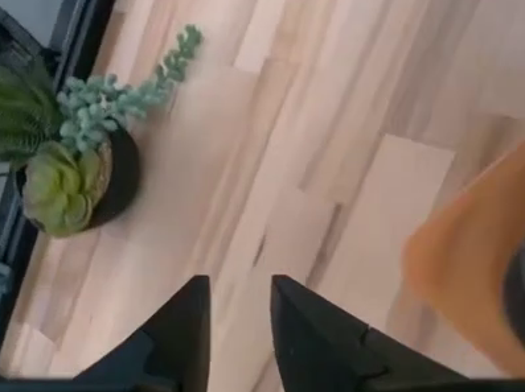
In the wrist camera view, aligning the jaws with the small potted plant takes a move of 0.108 m to the left and 0.013 m up.
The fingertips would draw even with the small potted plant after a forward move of 0.195 m.
